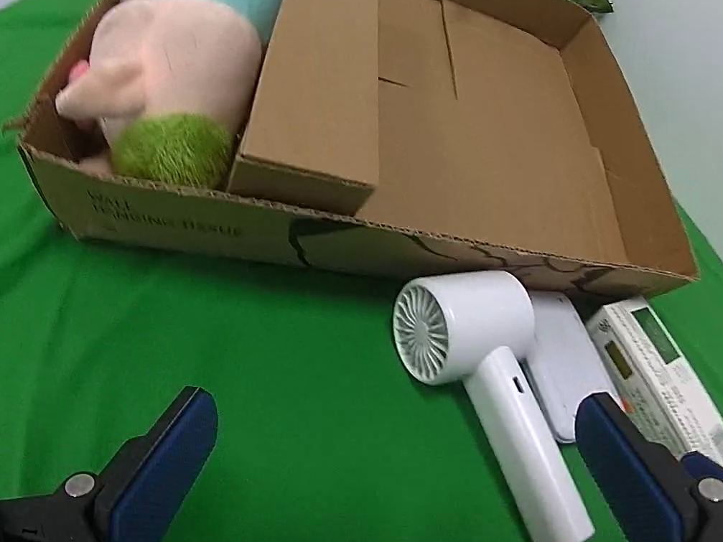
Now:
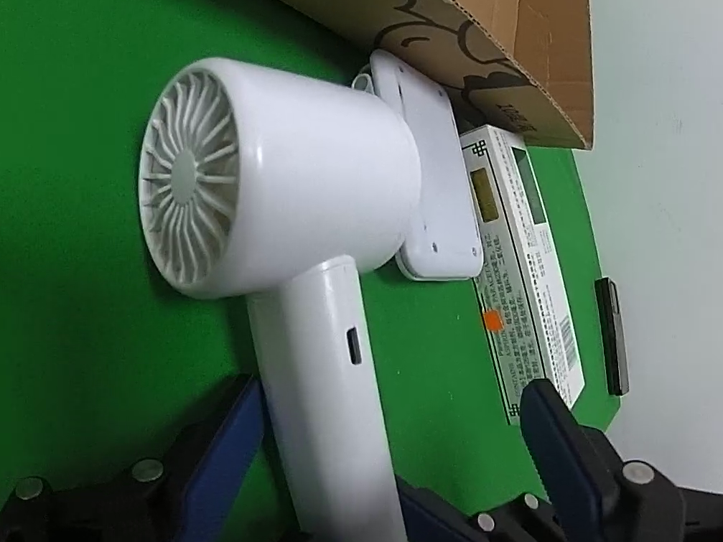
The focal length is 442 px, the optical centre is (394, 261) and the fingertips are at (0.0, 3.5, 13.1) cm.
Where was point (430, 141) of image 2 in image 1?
[559, 337]
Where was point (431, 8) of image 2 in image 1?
[517, 260]
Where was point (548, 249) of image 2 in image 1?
[687, 378]
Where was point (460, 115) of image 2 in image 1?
[582, 306]
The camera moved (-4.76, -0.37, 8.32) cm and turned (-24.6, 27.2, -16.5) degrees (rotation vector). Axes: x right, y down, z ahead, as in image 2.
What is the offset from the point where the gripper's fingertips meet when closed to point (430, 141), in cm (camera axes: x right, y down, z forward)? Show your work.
Same point in image 1: (559, 337)
Lens distortion: too large to triangulate
Estimated depth ≈ 20.6 cm
Right of the camera = (x - centre x) × depth / focal length = (430 - 394) × 20.6 / 442 = 1.7 cm
Down from the camera = (y - centre y) × depth / focal length = (141 - 261) × 20.6 / 442 = -5.6 cm
Offset = (right, down, depth) - fingertips = (1.7, -5.6, 20.6) - (0.0, 3.5, 13.1) = (1.7, -9.1, 7.5) cm
Would the fingertips close on that exact spot? no
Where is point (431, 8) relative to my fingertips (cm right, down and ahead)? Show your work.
Same point in image 1: (517, 260)
Lens distortion: large, but it mostly cancels out here
Corrected for the turn = (517, 260) rotated by (24.6, -27.2, 16.5) degrees = (328, 66)
Shift in x = 328 - 431 = -103 px
Pixels from centre = 328 - 394 = -66 px
Depth = (focal length × move right - pixels from centre × move ahead) / shift = (442 × (-4.76) - (-66) × 8.32) / (-103) = (-2103.92 - (-549.12)) / (-103) = -1554.8 / (-103) = 15.1 cm
Right of the camera ≈ 1.4 cm
Down from the camera ≈ -9.9 cm
Offset = (right, down, depth) - fingertips = (1.4, -9.9, 15.1) - (0.0, 3.5, 13.1) = (1.4, -13.4, 2.0) cm
Would the fingertips close on that exact spot? no
